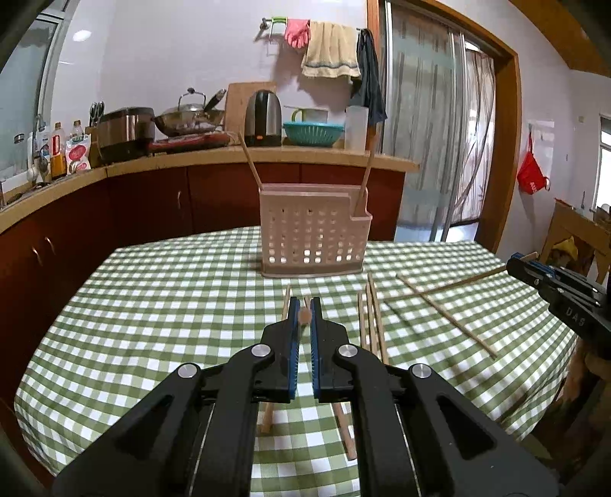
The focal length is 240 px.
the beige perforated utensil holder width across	18 centimeters
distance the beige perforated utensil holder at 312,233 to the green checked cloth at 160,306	26 centimeters
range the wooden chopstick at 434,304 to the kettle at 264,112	79 centimeters
